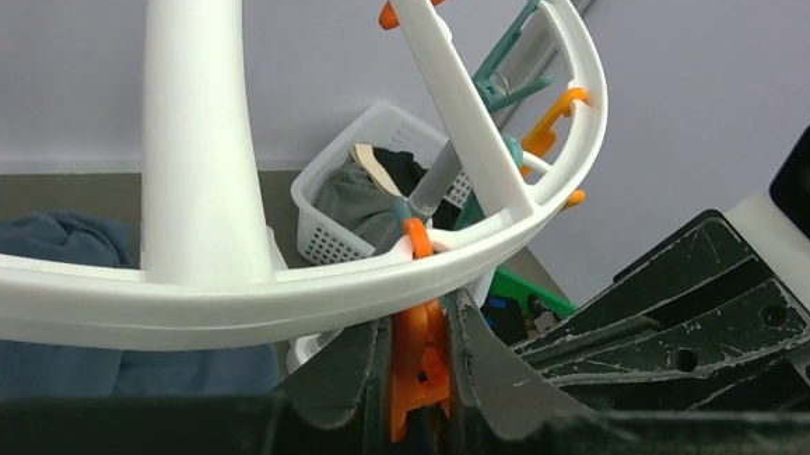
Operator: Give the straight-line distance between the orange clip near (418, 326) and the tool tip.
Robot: 30 millimeters
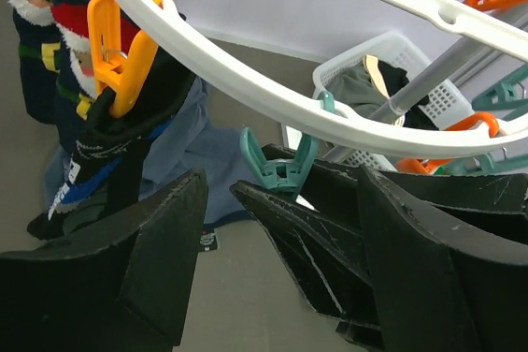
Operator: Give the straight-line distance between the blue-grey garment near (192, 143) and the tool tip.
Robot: 419 millimeters
